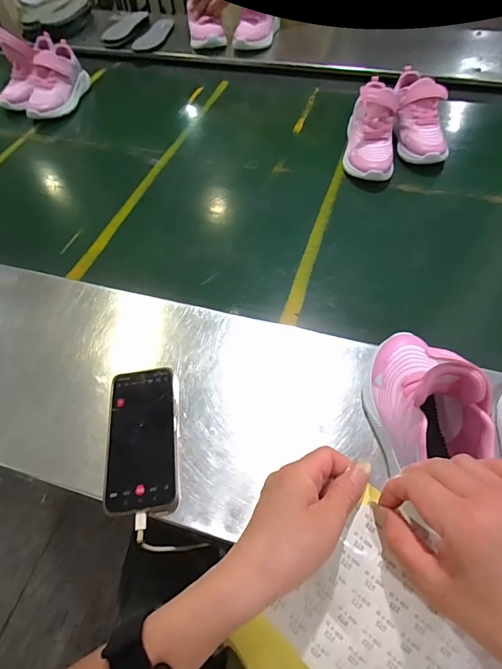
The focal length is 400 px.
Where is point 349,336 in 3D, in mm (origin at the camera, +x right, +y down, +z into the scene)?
(137, 3, 552)

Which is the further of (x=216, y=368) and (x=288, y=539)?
(x=216, y=368)

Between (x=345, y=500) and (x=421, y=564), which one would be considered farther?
(x=345, y=500)

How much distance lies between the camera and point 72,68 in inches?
32.44

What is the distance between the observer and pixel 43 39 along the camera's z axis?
0.824m

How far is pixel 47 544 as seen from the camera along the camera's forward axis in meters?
1.037

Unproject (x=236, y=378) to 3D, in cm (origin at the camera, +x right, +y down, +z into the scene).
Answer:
(-1.9, 5.5, 49.7)

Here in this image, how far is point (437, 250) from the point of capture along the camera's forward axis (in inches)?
24.21

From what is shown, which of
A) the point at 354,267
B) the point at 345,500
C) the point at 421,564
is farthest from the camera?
the point at 354,267

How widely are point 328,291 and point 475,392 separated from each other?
10.85 inches

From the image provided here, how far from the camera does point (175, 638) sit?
0.229 m

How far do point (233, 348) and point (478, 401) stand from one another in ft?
0.925

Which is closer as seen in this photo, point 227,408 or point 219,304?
point 227,408

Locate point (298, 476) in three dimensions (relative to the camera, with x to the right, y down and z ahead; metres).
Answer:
(0.032, 0.098, 0.272)

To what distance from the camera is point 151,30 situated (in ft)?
3.087

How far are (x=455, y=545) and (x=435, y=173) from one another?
2.165 feet

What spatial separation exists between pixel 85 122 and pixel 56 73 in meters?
0.117

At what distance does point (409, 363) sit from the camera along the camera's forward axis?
16.75 inches

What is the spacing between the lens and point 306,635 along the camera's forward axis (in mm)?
276

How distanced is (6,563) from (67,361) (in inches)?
33.56

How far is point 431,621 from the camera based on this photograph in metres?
0.264

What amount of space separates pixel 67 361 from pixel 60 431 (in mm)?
99

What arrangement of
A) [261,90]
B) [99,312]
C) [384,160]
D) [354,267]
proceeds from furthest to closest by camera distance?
[261,90], [384,160], [354,267], [99,312]
